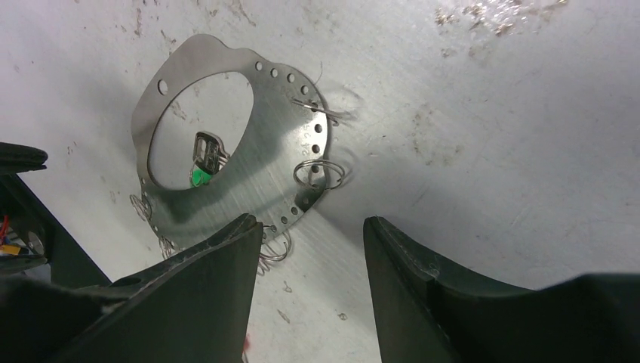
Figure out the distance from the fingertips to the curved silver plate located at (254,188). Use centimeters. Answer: 5.0 cm.
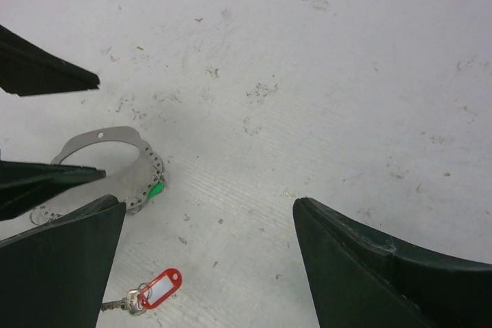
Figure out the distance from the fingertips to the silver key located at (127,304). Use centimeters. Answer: 21.5 cm.
